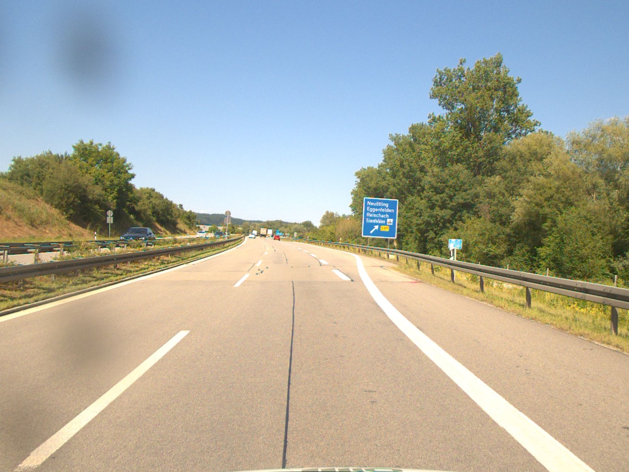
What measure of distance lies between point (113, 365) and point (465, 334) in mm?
5314

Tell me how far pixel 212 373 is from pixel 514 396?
326 cm

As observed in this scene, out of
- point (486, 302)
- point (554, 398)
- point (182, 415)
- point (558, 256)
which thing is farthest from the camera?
point (558, 256)

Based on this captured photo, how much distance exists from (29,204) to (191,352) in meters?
71.9

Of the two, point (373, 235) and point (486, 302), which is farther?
point (373, 235)

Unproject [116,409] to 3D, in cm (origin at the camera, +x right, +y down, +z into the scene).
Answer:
(-175, 147, 565)

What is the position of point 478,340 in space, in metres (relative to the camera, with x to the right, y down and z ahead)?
(2.42, 1.47, 9.36)

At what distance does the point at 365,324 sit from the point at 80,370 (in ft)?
16.9

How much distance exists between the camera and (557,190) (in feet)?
169

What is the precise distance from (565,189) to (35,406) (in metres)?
49.6

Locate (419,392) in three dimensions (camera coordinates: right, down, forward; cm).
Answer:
(104, 147, 625)

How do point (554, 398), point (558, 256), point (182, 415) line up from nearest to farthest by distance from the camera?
point (182, 415)
point (554, 398)
point (558, 256)

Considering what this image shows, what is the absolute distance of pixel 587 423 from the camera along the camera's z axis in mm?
5260

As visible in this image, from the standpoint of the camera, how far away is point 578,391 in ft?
20.5

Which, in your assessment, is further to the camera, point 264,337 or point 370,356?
point 264,337

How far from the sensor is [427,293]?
17.0 metres

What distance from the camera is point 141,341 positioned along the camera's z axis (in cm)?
921

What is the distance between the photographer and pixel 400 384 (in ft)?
21.7

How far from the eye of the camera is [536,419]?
5379mm

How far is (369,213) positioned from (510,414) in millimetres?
58650

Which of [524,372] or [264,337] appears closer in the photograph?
[524,372]

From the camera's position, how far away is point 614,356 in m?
8.18

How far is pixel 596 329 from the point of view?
10.3 m
